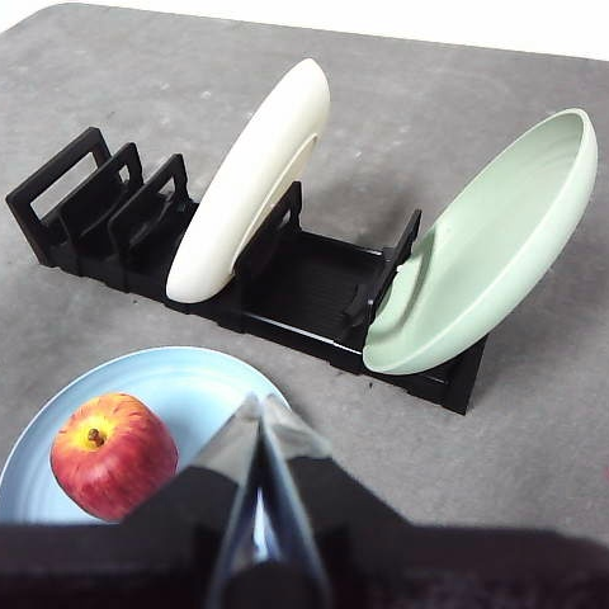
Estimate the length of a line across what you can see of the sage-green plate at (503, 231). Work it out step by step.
True size ≈ 17.0 cm
Edge pixels: (384, 372), (592, 126)
Size in pixels = sqrt((592 - 384)^2 + (372 - 126)^2) = 322 px
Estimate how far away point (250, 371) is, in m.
0.41
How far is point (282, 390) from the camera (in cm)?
42.3
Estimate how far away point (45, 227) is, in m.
0.51
